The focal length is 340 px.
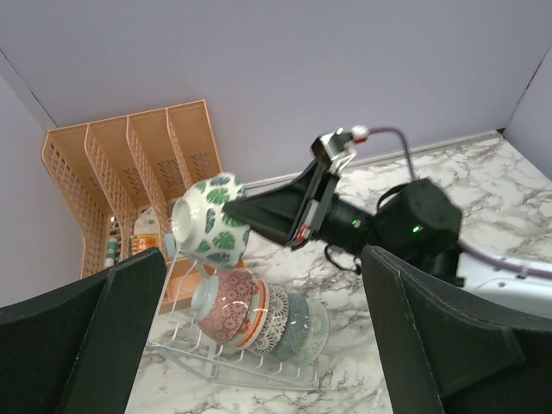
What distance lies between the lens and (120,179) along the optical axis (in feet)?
2.620

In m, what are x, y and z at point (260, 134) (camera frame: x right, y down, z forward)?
(-0.044, -0.188, 0.822)

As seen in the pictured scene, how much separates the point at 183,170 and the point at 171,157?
91 mm

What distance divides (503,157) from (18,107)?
1151mm

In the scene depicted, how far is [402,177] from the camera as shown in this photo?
0.911 m

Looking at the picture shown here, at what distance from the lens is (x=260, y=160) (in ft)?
2.885

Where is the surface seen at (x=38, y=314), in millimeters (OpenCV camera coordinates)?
(-56, 24, 77)

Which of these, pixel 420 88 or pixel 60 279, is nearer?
pixel 60 279

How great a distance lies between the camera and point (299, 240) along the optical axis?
356 millimetres

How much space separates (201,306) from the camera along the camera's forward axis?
48.2 centimetres

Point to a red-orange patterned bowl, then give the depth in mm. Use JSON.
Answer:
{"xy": [228, 304], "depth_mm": 468}

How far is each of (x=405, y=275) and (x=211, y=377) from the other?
1.980 feet

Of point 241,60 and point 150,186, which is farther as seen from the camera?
point 150,186

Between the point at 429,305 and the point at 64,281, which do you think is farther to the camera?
the point at 64,281

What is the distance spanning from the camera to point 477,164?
926 mm

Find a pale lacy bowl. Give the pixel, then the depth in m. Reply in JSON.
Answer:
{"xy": [274, 317], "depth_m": 0.503}

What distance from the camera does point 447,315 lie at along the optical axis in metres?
0.074

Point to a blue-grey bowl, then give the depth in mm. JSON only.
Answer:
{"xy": [297, 328], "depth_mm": 518}

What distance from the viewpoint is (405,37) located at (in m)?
0.730

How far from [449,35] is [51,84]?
838mm

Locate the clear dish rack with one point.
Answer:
(250, 369)
